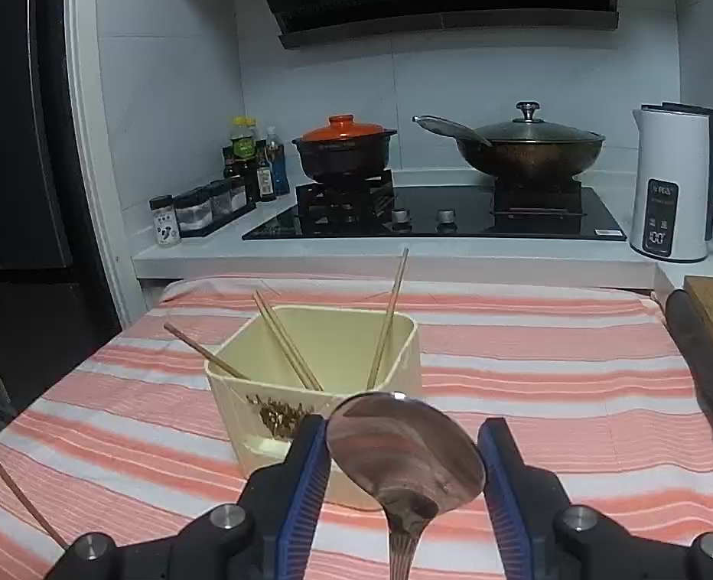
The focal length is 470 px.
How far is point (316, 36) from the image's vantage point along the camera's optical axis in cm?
116.5

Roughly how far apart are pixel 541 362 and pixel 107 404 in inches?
22.08

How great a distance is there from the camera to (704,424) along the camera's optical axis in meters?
0.36

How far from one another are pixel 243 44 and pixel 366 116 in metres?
0.47

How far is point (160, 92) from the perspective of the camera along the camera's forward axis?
101.9cm

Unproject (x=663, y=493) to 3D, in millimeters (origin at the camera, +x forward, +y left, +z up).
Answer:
(305, -254, -171)

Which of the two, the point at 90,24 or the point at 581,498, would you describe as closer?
the point at 581,498

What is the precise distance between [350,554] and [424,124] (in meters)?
0.61

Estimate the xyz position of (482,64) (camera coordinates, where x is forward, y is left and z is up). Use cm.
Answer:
(112.5, -32.4, 60.6)

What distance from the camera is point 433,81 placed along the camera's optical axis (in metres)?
1.19

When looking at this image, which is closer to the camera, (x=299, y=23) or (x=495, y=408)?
(x=495, y=408)

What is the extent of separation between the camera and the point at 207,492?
40.6cm

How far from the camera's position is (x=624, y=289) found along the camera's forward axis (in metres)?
0.67

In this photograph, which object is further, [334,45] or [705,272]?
[334,45]

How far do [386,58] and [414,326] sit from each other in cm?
103.9

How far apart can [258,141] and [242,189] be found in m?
0.17

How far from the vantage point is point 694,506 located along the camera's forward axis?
0.28 meters

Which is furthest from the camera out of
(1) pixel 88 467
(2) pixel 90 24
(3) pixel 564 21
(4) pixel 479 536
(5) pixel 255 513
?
(3) pixel 564 21

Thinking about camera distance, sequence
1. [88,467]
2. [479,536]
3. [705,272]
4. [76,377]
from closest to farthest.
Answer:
[479,536] → [88,467] → [705,272] → [76,377]

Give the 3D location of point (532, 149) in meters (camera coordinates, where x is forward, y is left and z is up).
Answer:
(0.801, -0.320, 0.263)

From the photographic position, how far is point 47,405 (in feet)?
1.84

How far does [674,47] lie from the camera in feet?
2.99

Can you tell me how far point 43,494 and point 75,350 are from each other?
32.47 inches
